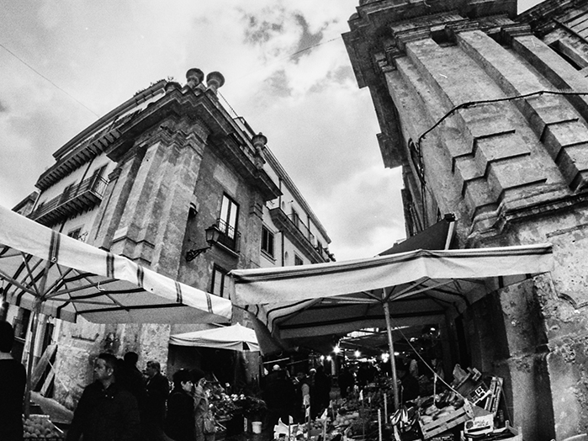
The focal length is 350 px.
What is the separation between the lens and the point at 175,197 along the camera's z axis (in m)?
11.5

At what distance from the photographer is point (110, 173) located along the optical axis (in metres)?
13.9

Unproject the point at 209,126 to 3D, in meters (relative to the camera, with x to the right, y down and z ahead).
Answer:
(-3.50, -3.79, 14.25)

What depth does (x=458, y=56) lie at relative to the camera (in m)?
9.29

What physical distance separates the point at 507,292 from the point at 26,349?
1584 centimetres

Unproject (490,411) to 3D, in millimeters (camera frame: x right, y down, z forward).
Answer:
(2462, 2411, 4316)

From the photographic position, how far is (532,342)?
5.00 meters

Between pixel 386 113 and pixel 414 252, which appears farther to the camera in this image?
pixel 386 113

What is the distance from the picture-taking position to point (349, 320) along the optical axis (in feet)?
21.1

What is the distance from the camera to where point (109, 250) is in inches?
408

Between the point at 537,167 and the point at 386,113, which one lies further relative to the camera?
the point at 386,113

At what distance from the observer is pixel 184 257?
1149 cm

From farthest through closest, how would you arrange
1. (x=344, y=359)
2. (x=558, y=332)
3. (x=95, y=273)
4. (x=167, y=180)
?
(x=344, y=359) → (x=167, y=180) → (x=558, y=332) → (x=95, y=273)

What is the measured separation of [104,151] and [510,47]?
639 inches

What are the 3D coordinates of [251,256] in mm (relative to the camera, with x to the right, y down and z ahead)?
(-1868, 1587, 14984)

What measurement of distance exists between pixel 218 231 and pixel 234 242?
2930 mm

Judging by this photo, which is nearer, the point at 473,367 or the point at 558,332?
the point at 558,332

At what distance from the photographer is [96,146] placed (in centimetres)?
1659

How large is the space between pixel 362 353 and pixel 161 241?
1135cm

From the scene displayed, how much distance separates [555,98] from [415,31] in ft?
14.8

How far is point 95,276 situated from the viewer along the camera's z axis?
4.95 metres

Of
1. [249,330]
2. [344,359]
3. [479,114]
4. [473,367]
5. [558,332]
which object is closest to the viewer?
[558,332]

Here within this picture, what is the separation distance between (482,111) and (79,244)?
7829mm
